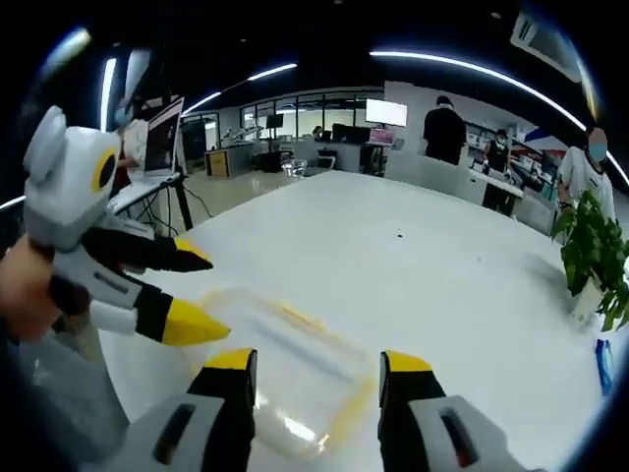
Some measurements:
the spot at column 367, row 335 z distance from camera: 0.246 meters.
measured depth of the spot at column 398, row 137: 3.871 meters.
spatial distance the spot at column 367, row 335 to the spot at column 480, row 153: 4.997 meters.
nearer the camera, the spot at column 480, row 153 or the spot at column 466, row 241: The spot at column 466, row 241.
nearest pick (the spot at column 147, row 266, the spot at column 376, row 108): The spot at column 147, row 266.
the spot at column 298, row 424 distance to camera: 0.152 meters.
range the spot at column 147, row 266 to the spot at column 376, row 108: 3.048 meters.
